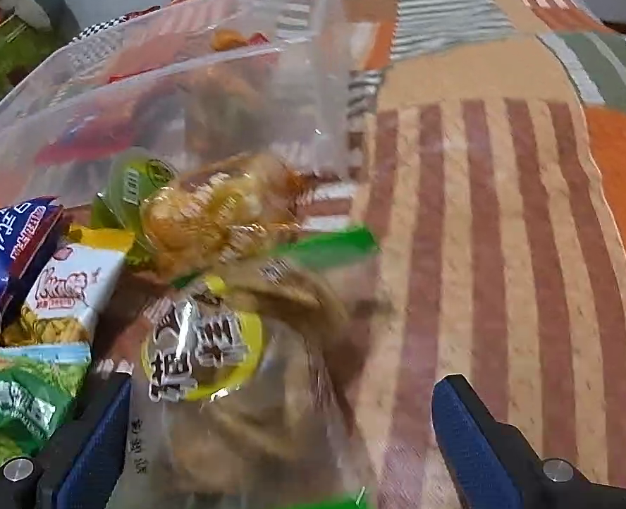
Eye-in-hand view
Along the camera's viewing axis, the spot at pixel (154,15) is 0.288 m out.
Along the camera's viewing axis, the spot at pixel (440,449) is 0.104 m out.
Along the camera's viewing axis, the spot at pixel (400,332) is 0.146 m out.
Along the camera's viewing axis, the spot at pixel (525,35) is 0.279 m out.
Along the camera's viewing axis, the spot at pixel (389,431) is 0.122 m out.
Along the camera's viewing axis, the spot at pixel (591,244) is 0.152 m out.
